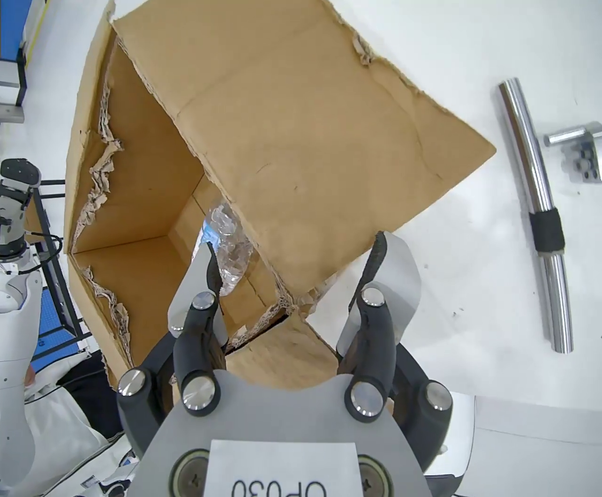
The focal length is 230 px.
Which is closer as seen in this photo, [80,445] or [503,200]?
[503,200]

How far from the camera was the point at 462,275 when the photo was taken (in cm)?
20.8

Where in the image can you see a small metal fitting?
(578,151)

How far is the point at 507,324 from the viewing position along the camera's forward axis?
0.195 meters

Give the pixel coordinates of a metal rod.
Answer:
(535, 207)

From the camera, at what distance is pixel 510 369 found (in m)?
0.200

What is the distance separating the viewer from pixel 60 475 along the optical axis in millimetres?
528

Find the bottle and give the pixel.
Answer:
[225,245]

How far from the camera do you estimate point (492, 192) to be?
180 mm

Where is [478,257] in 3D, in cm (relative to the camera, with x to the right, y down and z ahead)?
(17.9, 1.3, 19.7)

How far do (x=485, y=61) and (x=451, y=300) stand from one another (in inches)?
8.37

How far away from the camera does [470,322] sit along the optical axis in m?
0.212

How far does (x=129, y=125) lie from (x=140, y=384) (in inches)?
9.01

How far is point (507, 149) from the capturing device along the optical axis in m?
0.167

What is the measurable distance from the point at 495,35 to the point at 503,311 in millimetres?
235

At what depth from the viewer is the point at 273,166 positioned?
14.8cm

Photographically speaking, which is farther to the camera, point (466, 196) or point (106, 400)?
point (106, 400)

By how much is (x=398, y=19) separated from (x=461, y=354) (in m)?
0.329

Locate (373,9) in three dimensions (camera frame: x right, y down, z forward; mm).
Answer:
(84, -219, 192)

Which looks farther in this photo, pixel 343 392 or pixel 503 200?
pixel 503 200
